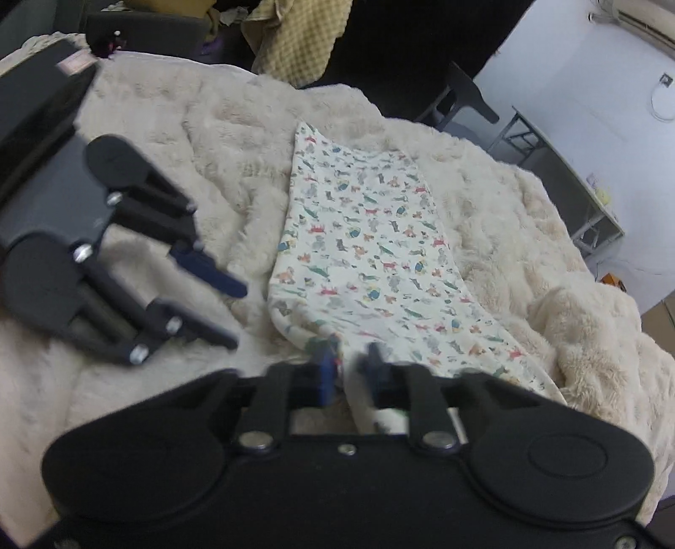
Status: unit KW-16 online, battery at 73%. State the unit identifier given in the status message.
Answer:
The unit identifier is KW-16.
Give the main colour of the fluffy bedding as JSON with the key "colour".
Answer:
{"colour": "cream"}
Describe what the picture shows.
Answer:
A black gripper holds part of a patterned cloth over a fluffy bed, with another black gripper at the left and a chair and desk in the background.
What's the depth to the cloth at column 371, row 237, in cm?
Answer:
About 42.8 cm
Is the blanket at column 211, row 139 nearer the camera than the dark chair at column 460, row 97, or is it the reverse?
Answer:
The blanket
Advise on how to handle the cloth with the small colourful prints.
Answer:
Grip an edge and lift gently.
